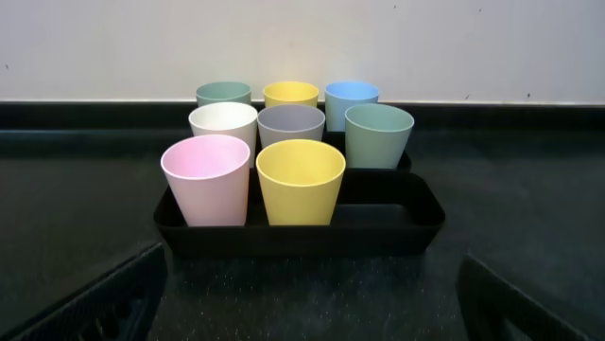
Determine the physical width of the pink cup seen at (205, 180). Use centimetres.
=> ~6.5 cm
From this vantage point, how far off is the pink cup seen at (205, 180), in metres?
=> ~0.236 m
